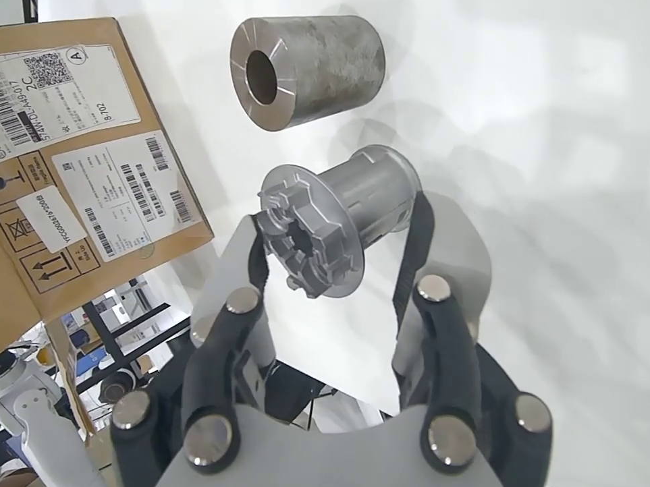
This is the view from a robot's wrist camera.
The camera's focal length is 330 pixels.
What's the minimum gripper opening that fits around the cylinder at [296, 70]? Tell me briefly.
Edge to edge, the cylinder at [296, 70] spans 36 mm.
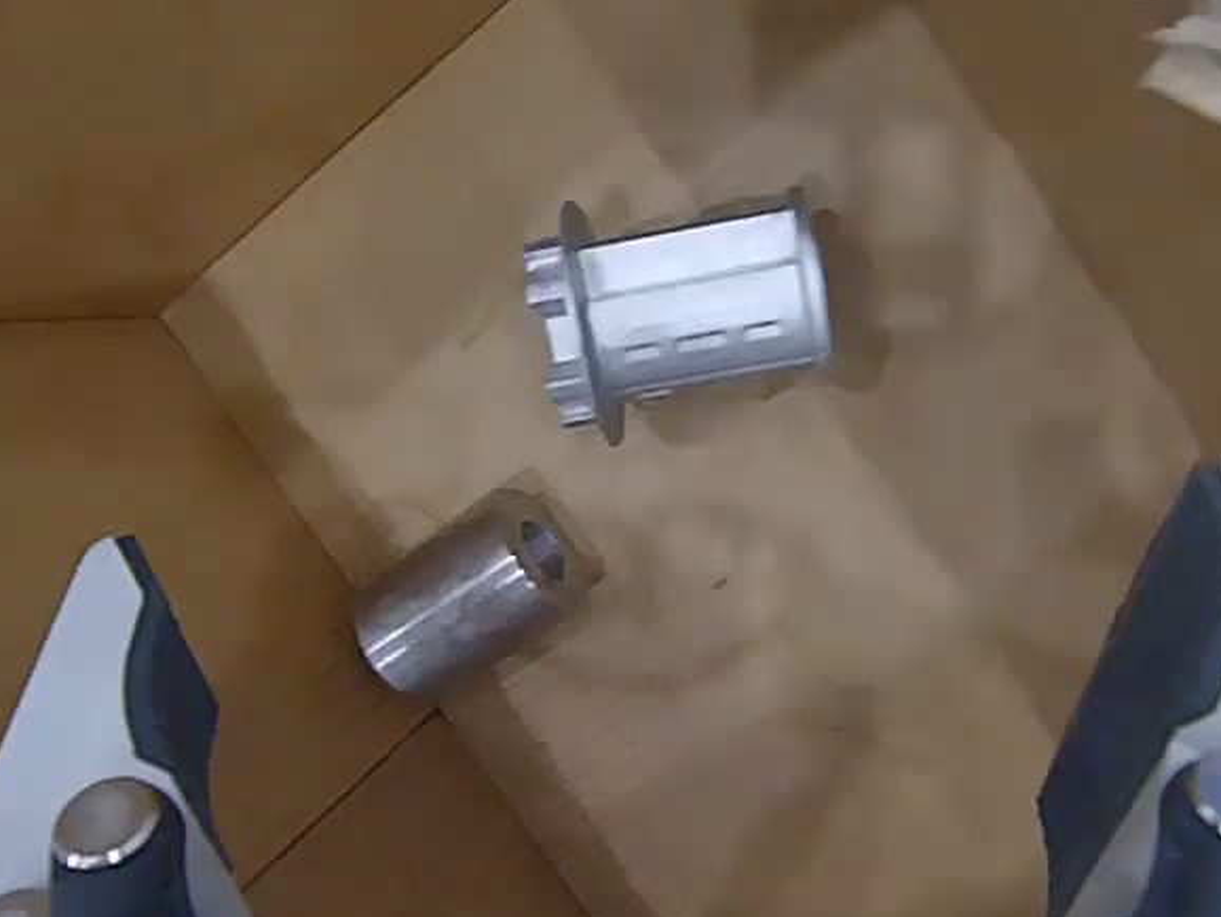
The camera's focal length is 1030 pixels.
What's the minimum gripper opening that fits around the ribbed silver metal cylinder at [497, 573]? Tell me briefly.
Edge to edge, the ribbed silver metal cylinder at [497, 573] spans 34 mm.
